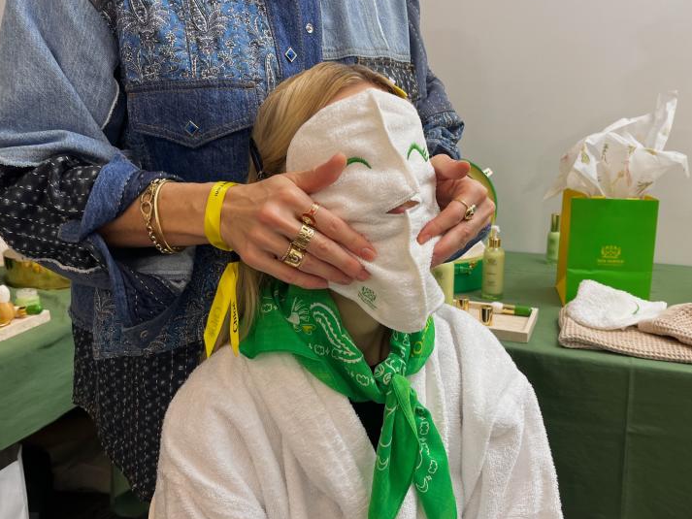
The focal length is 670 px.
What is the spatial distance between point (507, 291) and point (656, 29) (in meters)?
0.88

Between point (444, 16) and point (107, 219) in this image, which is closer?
point (107, 219)

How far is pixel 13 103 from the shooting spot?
2.78 feet

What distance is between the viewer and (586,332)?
146 cm

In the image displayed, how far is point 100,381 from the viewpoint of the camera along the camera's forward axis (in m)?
1.07

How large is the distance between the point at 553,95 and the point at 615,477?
1.15 metres

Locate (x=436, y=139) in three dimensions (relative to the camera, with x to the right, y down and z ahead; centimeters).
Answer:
(16, -21, 115)

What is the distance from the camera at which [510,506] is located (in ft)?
3.23

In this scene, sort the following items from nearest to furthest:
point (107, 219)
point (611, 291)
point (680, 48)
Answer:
point (107, 219)
point (611, 291)
point (680, 48)

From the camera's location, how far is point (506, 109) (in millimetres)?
2094

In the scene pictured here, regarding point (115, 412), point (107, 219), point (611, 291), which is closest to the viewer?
point (107, 219)

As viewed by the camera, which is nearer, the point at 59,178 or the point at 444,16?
the point at 59,178

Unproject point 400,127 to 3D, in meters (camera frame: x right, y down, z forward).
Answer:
(0.07, -0.16, 0.81)

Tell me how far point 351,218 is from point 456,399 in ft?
1.22

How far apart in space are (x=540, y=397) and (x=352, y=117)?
92cm

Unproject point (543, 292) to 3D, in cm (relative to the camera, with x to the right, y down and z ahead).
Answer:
(54, 9, 181)

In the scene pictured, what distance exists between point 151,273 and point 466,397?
48 cm

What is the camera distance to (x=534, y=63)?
6.64ft

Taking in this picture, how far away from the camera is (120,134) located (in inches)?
37.8

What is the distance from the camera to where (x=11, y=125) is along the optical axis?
2.81ft

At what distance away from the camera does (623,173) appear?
1.57m

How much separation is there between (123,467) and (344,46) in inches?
30.0

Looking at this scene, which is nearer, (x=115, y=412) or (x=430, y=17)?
(x=115, y=412)
